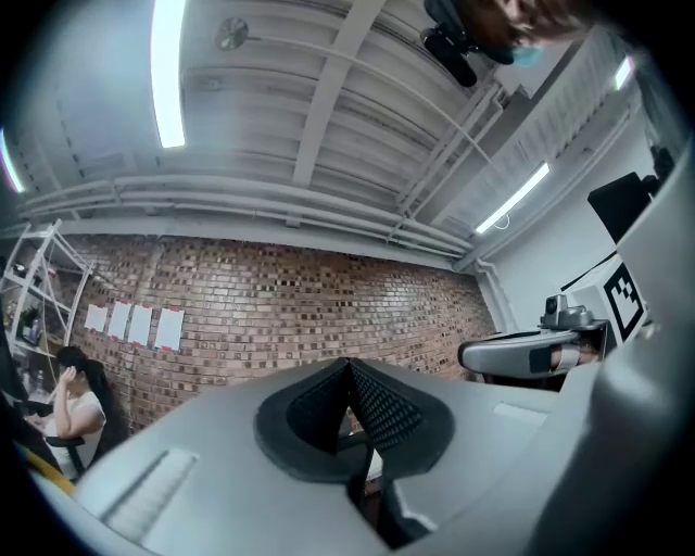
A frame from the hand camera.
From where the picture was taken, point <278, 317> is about 122.3 centimetres away.
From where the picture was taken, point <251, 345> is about 104.2 centimetres away.
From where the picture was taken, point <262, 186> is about 116.7 centimetres away.
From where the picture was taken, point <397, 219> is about 168.6 centimetres away.
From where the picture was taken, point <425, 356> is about 154.3 centimetres away.
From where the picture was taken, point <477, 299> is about 255.1 centimetres away.
